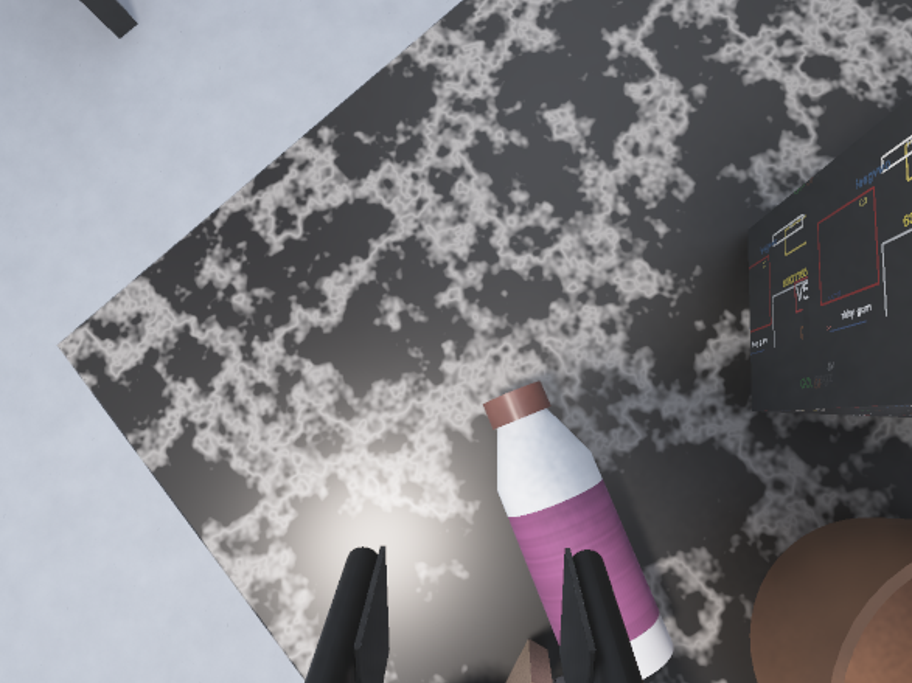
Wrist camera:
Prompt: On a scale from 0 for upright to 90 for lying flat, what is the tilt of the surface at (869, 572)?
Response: 3°

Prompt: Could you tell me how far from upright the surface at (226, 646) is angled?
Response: 90°

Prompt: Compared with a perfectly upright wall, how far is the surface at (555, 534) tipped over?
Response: 74°

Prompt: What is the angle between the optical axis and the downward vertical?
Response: 9°

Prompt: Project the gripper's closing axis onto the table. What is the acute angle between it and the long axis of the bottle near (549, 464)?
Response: 68°

